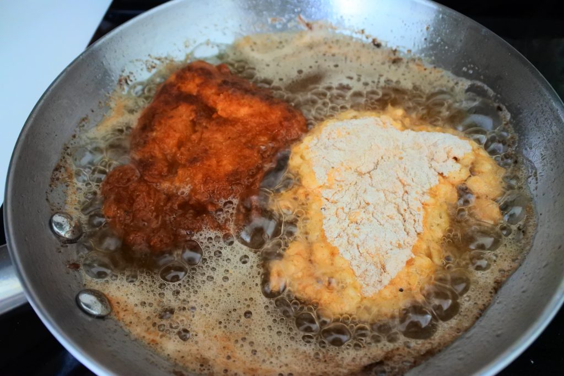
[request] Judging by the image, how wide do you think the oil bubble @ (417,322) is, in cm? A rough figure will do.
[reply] 2 cm
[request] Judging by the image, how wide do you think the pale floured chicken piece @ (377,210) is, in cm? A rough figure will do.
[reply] 10 cm
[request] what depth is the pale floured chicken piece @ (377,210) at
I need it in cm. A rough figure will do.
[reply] 32 cm
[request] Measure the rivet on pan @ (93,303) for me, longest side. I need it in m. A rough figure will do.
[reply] 0.02 m
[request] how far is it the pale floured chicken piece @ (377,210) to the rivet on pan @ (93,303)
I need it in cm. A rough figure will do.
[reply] 15 cm
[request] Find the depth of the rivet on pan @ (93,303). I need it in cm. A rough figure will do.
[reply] 31 cm
